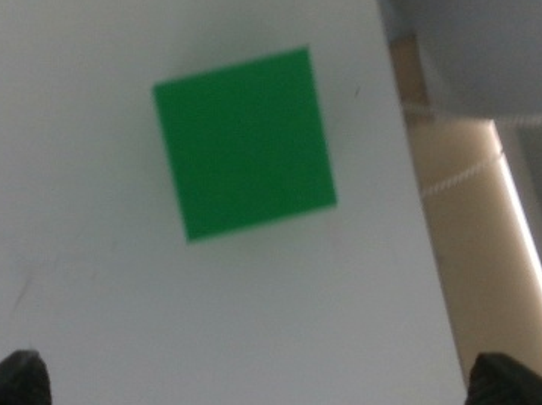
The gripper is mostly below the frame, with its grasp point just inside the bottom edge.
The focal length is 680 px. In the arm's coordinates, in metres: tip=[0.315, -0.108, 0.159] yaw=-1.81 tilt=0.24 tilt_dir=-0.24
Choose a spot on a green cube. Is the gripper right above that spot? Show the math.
Green cube: pixel (239, 111)
Going straight down, the gripper lands at: (238, 254)
Error right in the picture: about -0.002 m
Error up in the picture: about 0.053 m
Picture right, in the arm's axes = (cos(yaw), sin(yaw)) = (cos(-1.81), sin(-1.81)) = (-0.237, -0.972)
Picture up, in the arm's axes = (-sin(yaw), cos(yaw)) = (0.972, -0.237)
Move = error right * picture right + error up * picture up = -0.002 * (-0.237, -0.972) + 0.053 * (0.972, -0.237) = (0.052, -0.011) m
Target = tip + move = (0.315, -0.108) + (0.052, -0.011) = (0.367, -0.119) m
Length of the move = sqrt(0.052^2 + (-0.011)^2) = 0.053 m
Lined up (within 0.02 m)? 0.053 >= 0.02, so no
